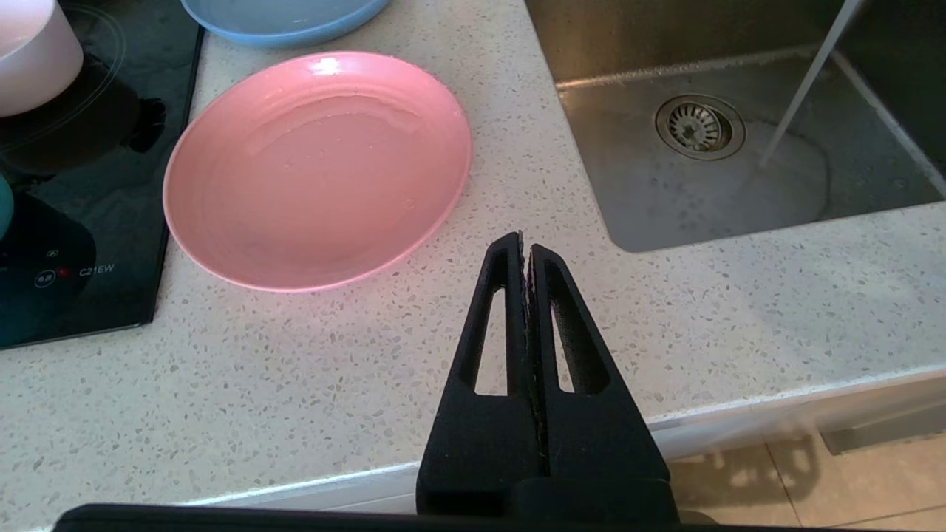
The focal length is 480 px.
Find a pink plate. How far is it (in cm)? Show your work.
Pixel: (320, 163)
Edges: (178, 241), (456, 102)
Apparent size = √((456 − 178)² + (241 − 102)²) = 311 px
True size ≈ 20.3 cm
Distance from the camera = focal length × true size ÷ apparent size = 480 × 20.3 ÷ 311 = 31.3 cm
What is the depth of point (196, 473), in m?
0.254
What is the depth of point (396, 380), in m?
0.276
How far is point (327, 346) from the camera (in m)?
0.286
